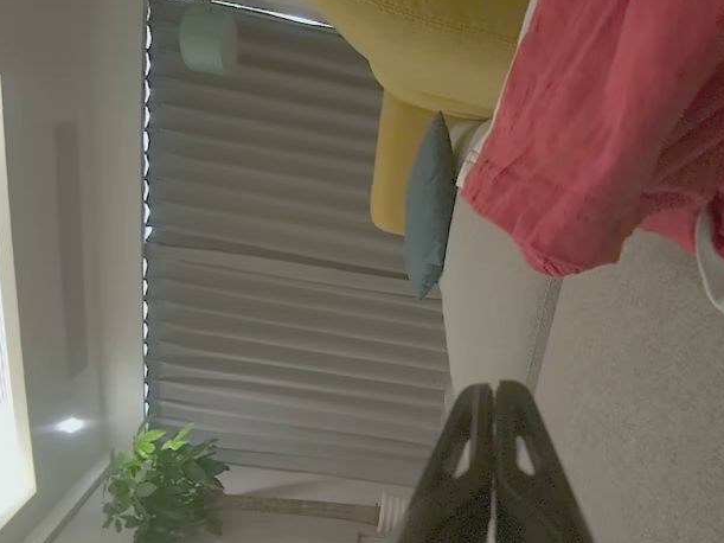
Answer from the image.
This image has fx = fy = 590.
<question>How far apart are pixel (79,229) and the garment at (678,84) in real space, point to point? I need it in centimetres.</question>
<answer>424.1 centimetres</answer>
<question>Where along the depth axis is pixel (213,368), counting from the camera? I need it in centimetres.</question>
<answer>428.7 centimetres</answer>
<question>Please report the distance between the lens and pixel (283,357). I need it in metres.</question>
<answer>4.207 metres</answer>
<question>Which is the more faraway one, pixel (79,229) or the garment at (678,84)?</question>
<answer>pixel (79,229)</answer>
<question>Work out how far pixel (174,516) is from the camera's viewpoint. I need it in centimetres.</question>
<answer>348.7 centimetres</answer>
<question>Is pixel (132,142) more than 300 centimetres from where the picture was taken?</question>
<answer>yes</answer>
